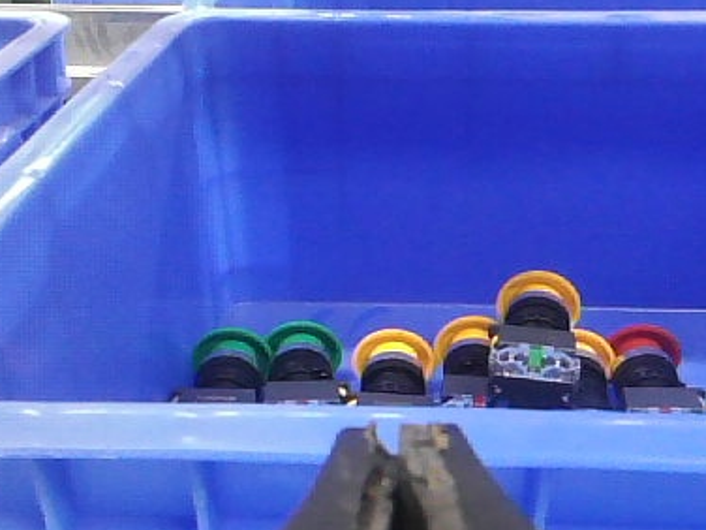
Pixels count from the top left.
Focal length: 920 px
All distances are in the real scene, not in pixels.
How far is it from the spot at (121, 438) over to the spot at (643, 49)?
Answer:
approximately 34.7 cm
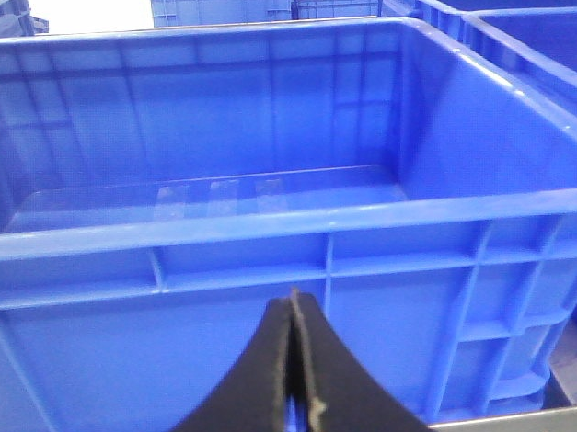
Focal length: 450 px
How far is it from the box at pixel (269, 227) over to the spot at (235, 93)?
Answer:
approximately 31.3 cm
